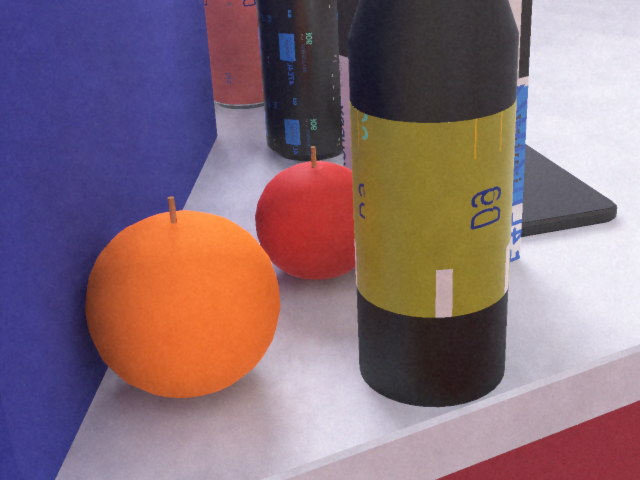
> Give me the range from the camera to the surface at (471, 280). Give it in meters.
0.339
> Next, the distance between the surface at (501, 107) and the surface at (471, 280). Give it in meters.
0.064
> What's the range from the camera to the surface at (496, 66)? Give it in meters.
0.310
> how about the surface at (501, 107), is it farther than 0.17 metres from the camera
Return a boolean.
True
